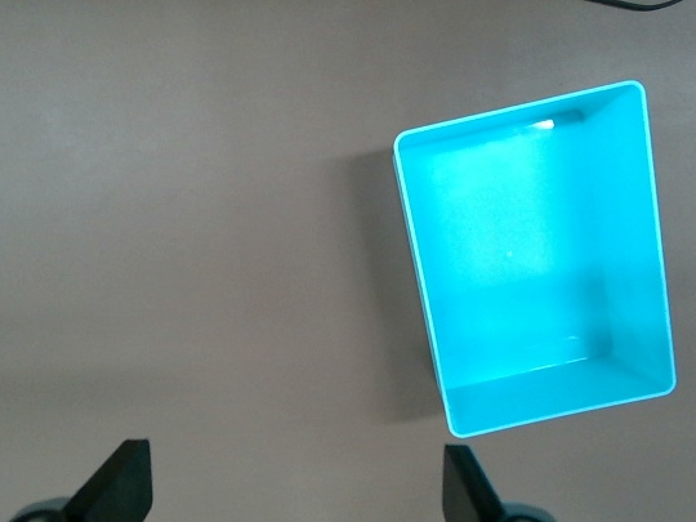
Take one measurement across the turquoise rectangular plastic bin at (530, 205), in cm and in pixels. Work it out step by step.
Physical size: about 24.8 cm
Opposite edges: (419, 284), (658, 236)
Apparent size = sqrt((658 - 419)^2 + (284 - 236)^2) = 244 px
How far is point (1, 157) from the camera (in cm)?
57.9
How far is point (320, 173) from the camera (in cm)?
58.1
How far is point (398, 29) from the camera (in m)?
0.557
